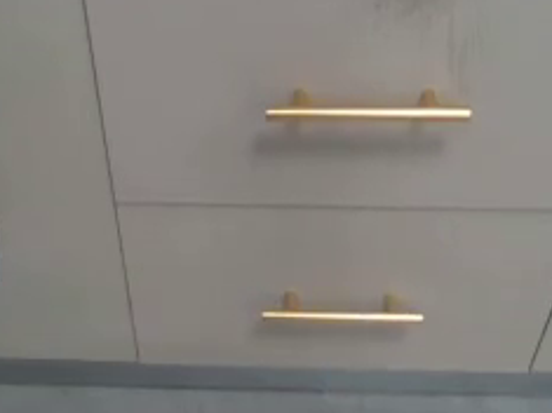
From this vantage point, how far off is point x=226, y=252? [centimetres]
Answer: 69.9 centimetres.
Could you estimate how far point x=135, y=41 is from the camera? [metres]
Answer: 0.552 metres.
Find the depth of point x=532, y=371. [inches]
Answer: 32.8 inches.
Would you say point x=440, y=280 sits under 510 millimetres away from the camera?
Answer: No.
